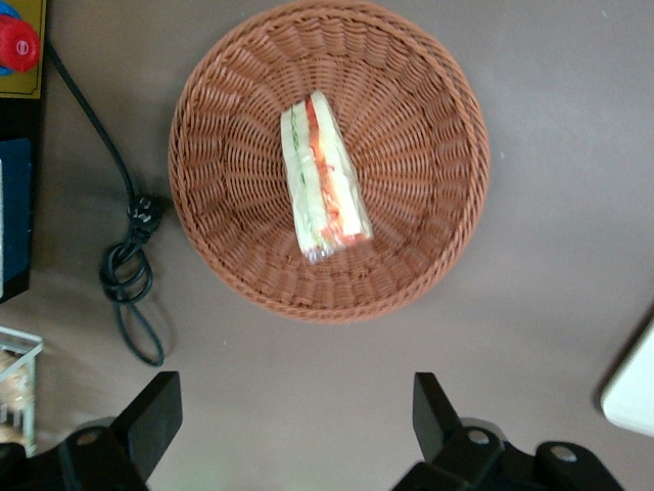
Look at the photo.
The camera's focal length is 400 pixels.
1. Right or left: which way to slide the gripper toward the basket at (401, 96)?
Easy: right.
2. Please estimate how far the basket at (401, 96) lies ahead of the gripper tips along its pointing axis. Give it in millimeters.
Around 237 millimetres to go.
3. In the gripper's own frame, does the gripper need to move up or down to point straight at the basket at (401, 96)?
Move the gripper up.
